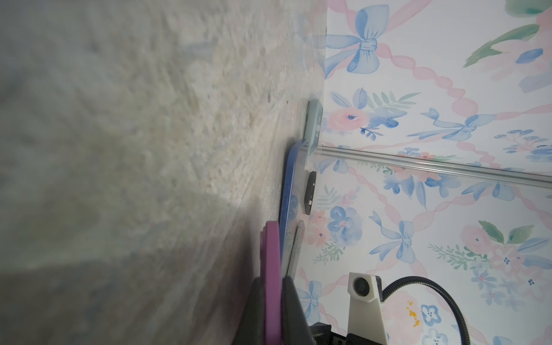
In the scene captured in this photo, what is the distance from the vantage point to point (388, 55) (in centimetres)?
36.9

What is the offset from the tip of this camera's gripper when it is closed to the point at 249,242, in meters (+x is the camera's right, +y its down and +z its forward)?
(-0.012, -0.013, 0.025)

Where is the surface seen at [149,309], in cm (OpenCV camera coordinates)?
(-3.2, 3.3, 5.1)

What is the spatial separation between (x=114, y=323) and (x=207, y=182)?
1.57 inches

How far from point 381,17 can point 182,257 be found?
416mm

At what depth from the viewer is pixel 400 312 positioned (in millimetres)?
677

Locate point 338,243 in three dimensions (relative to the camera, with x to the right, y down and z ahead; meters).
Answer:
(0.271, 0.250, 0.777)

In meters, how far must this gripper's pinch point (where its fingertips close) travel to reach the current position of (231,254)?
0.02

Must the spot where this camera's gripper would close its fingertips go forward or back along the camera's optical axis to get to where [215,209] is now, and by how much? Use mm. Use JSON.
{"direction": "back", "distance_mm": 19}

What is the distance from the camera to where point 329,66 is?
0.42 metres

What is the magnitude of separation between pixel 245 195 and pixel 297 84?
12.1 centimetres

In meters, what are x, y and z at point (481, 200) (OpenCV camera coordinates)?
(0.768, 0.079, 0.700)

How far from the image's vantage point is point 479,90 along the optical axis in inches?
15.92

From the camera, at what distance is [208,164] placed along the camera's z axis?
0.07m

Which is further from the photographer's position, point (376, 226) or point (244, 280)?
point (376, 226)

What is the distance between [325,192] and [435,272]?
45.9 centimetres

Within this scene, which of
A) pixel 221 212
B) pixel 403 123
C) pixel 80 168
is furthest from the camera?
pixel 403 123

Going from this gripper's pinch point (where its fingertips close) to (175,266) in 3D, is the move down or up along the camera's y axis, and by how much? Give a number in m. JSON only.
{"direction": "up", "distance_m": 0.025}

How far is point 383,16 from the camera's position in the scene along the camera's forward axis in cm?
30.7

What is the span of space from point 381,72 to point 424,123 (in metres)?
0.25

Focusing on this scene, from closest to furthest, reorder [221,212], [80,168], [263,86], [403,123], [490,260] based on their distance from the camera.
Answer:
1. [80,168]
2. [221,212]
3. [263,86]
4. [403,123]
5. [490,260]

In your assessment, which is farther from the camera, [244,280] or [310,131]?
[310,131]

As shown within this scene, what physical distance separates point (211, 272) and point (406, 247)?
2.817 feet

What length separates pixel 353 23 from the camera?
326 mm

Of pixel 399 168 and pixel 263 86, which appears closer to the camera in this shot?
pixel 263 86

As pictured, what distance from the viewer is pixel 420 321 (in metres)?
0.66

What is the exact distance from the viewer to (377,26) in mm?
324
